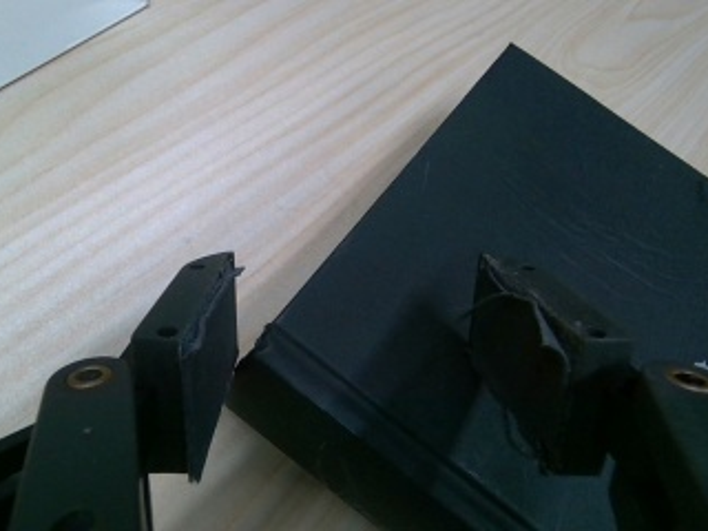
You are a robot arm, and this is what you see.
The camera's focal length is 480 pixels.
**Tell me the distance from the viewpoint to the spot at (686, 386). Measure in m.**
Roughly 0.066 meters

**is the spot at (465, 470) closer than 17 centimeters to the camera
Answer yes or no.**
Yes

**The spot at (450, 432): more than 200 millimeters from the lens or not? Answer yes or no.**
No

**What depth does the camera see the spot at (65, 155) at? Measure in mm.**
Roughly 140 millimeters

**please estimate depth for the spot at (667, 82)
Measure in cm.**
Roughly 26.9 centimeters

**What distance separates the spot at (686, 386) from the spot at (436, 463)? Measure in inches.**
Roughly 1.6 inches

